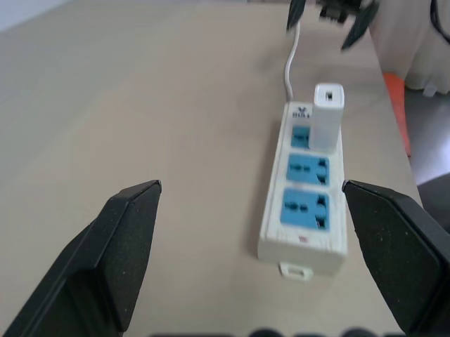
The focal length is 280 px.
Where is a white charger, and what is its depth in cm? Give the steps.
Pixel: (328, 94)
Endpoints: (323, 151), (331, 83)
Size in the image = √((331 − 323)² + (151 − 83)²) = 68 px
Real size ≈ 5.6 cm
Distance = focal length × real size / size in the image = 280 × 5.6 / 68 = 23.1 cm
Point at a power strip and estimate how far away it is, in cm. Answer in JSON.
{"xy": [304, 231], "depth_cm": 18.8}
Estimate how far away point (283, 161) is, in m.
0.234
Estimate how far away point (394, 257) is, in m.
0.073
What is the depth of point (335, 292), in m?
0.193
